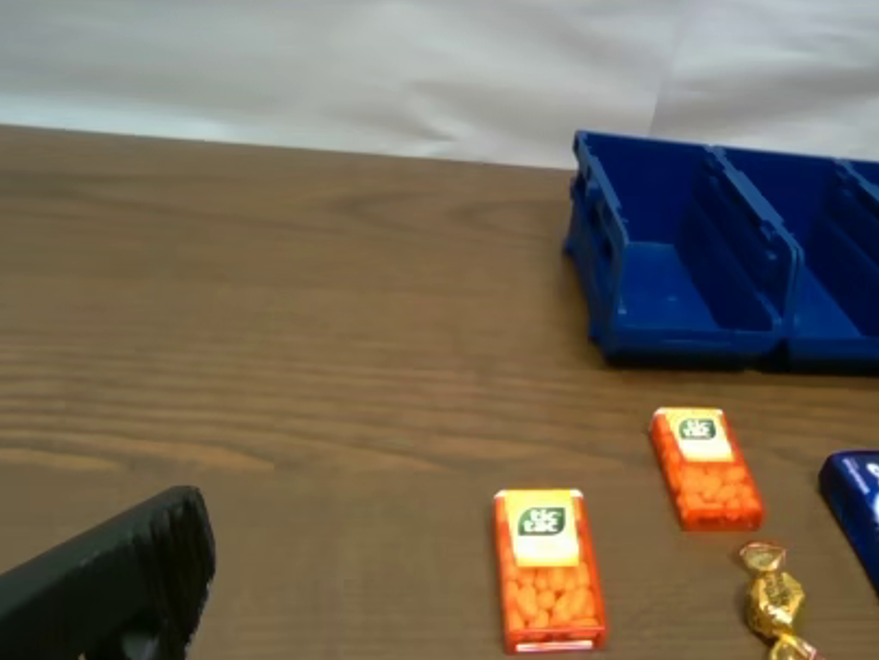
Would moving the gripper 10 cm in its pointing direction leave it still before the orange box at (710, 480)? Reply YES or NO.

YES

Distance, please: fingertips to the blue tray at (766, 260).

32.9 cm

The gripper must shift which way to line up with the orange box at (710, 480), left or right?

Right

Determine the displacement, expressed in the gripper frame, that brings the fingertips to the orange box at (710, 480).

Right by 6.8 cm, down by 15.6 cm, forward by 18.3 cm

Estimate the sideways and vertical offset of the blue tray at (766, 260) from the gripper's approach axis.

Right by 11.0 cm, down by 9.5 cm

